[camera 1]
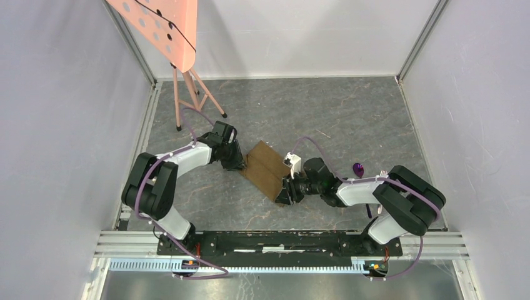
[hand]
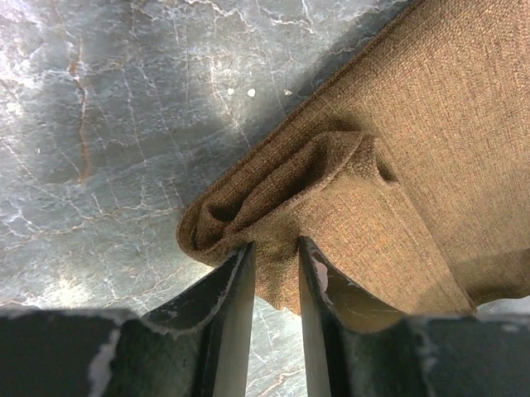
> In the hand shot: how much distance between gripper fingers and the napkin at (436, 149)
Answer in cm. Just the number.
8.5
